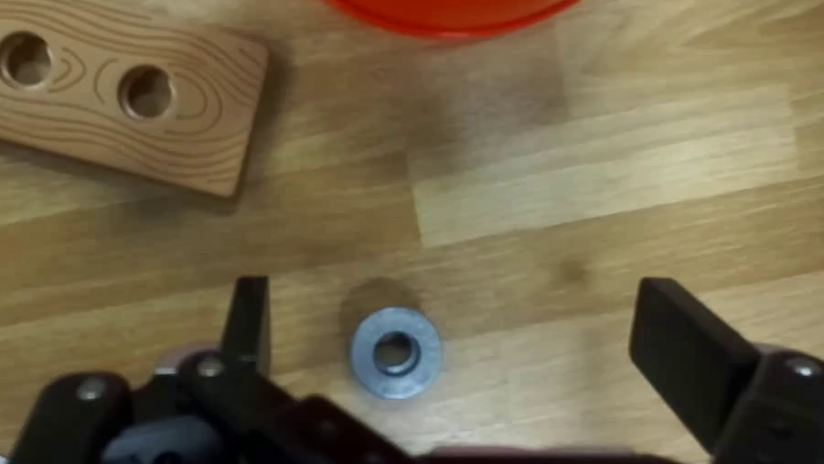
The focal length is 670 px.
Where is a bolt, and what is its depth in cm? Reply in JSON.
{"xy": [396, 388], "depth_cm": 17.0}
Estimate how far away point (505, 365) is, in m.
0.181
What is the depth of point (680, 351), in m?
0.139
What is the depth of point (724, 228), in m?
0.181
